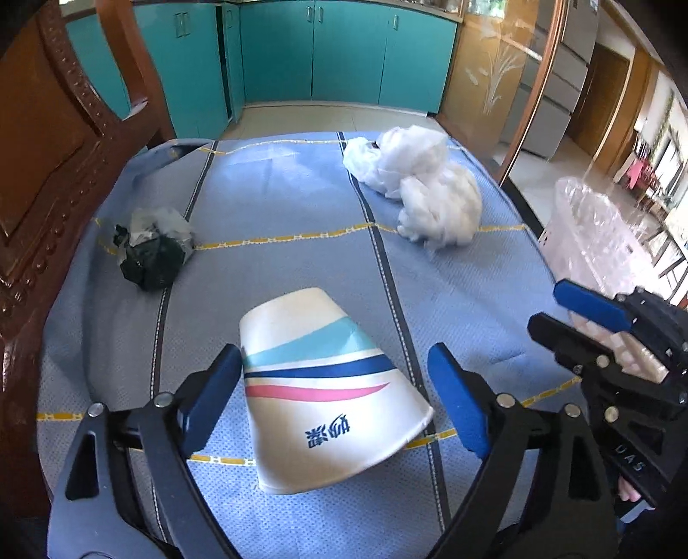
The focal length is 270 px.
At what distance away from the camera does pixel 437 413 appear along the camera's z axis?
0.430 ft

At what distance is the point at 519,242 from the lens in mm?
207

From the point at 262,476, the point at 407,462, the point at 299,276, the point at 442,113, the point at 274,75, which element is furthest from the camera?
the point at 442,113

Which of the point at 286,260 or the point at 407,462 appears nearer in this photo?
the point at 407,462

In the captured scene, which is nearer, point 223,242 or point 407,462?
point 407,462

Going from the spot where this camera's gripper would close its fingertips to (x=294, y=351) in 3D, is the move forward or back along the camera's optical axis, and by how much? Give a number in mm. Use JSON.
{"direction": "back", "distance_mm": 22}

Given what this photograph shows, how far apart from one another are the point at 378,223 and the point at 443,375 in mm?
143

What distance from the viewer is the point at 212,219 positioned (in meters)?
0.215

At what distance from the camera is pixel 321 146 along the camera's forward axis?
28.3 centimetres

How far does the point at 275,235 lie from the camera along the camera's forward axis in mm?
205

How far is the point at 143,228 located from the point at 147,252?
0.017 metres

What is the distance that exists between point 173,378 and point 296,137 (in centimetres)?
29.2

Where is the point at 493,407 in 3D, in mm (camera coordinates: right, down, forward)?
(51, 42, 66)

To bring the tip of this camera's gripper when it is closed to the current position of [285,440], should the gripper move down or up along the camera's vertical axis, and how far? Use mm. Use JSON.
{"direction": "down", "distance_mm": 29}

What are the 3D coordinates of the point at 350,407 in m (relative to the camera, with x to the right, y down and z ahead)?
(0.006, 0.050, 0.092)

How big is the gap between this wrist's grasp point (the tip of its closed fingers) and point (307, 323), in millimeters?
22

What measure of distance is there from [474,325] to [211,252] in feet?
0.671

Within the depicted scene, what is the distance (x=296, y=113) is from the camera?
1325 mm

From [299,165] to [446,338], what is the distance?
0.215 meters

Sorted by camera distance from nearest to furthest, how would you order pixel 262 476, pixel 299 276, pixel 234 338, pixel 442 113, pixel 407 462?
pixel 262 476, pixel 407 462, pixel 234 338, pixel 299 276, pixel 442 113

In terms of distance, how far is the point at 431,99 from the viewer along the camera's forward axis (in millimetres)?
1373

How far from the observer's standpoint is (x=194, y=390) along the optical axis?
0.074 metres

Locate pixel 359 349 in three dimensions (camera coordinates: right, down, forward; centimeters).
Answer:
(1.1, 3.1, 10.9)

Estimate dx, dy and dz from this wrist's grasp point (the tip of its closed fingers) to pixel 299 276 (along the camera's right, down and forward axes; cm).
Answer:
(-2.4, -3.5, 5.2)

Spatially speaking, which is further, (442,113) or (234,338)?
(442,113)

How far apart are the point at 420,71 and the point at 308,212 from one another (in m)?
1.663

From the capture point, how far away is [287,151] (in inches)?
10.84
